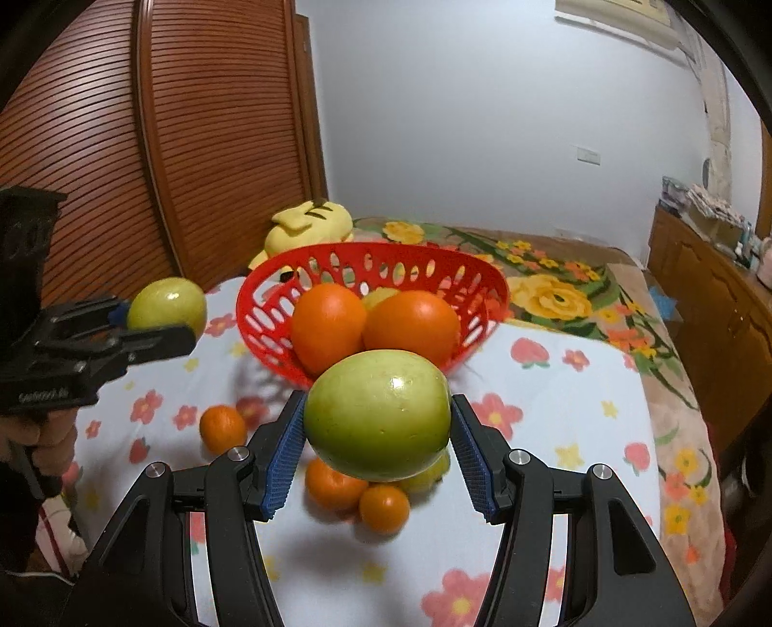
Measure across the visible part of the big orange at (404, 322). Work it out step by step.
Physical span ≈ 8.1 cm
Edge pixels: (368, 313), (459, 336)
Span in pixels = √((459 - 368)² + (336 - 313)²) = 94 px
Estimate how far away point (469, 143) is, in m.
1.630
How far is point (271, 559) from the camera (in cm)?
15.4
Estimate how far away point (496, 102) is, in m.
1.388
